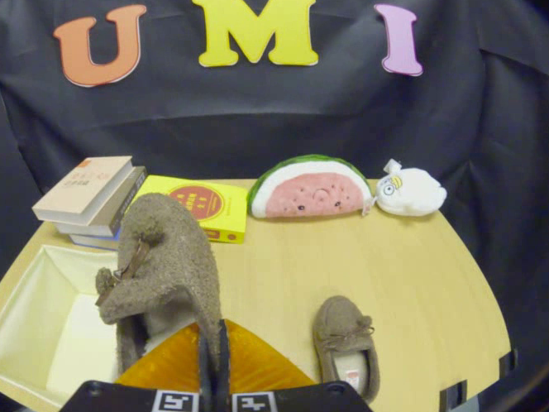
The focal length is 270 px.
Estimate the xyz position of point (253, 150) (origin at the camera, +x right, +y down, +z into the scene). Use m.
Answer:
(-0.065, -0.209, 0.855)

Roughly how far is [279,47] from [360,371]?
0.883 m

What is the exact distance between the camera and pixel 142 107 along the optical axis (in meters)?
0.720

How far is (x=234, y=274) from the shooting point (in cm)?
48.4

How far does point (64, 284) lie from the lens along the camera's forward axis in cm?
33.4

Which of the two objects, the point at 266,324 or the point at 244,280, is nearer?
the point at 266,324

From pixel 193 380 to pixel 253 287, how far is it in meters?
0.401

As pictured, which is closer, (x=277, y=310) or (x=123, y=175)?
(x=277, y=310)

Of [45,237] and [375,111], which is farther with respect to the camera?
[375,111]

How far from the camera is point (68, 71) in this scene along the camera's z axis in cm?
57.7

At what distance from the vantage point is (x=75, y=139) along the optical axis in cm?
72.5

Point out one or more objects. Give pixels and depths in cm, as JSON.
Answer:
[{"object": "open storage box", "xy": [35, 323], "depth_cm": 24.2}, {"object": "bench", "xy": [399, 274], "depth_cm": 50.5}]

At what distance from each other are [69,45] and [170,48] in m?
0.387

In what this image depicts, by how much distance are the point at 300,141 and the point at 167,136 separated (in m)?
0.437

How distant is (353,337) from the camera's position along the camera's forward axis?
31.9 centimetres

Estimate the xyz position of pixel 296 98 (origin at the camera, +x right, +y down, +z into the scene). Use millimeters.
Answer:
(80, -380, 765)

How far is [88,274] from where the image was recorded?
13.11 inches

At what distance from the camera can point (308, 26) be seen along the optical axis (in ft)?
2.028
